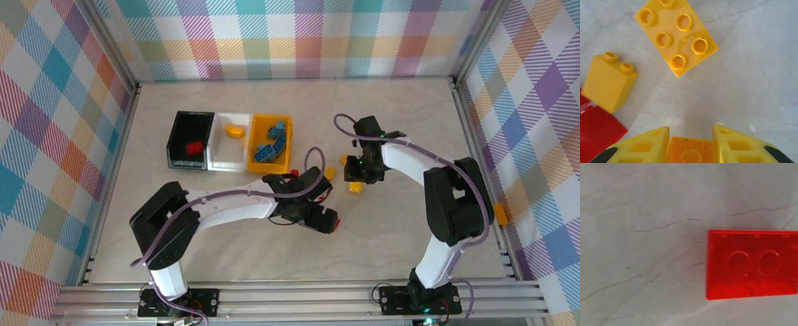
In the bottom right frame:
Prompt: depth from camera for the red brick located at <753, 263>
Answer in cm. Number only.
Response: 12.0

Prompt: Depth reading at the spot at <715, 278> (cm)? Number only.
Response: 11.5

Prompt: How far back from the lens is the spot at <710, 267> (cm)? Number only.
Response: 11.4

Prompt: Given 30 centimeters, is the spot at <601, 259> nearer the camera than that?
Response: Yep.

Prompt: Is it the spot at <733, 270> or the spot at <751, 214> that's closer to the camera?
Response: spot at <733, 270>

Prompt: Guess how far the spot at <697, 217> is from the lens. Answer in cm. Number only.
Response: 13.3

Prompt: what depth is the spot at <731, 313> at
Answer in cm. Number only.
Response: 14.4

